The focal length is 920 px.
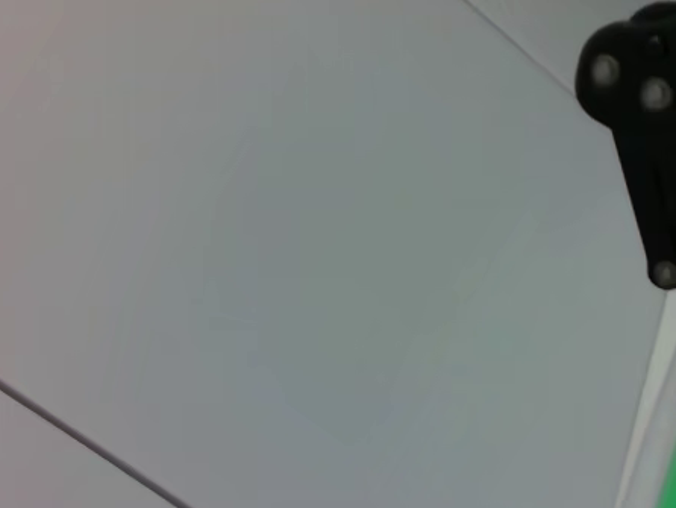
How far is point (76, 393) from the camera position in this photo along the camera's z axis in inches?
12.92

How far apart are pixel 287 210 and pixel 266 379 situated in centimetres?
7.3

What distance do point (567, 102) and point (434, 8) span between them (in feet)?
0.295

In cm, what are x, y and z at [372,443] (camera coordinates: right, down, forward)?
(1.4, 7.9, 38.2)

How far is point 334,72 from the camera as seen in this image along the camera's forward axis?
0.418m

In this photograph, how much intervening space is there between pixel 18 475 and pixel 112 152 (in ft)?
0.404

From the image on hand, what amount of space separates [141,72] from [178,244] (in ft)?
0.232

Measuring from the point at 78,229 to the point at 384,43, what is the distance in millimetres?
176

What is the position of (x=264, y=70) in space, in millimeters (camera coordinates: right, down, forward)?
(-31, -78, 399)

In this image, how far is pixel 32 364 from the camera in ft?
1.060

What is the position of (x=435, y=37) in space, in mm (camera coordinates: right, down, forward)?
(48, -105, 454)

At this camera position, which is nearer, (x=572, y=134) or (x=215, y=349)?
(x=215, y=349)

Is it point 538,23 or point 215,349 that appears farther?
point 538,23

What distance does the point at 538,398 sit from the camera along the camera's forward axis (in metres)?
0.433

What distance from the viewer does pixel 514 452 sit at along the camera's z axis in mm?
418

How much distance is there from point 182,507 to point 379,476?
86mm

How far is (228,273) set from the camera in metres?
0.367

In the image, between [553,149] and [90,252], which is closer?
[90,252]

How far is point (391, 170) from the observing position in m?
0.421

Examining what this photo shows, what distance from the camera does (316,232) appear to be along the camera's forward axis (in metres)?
0.392

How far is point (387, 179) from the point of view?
1.372 feet
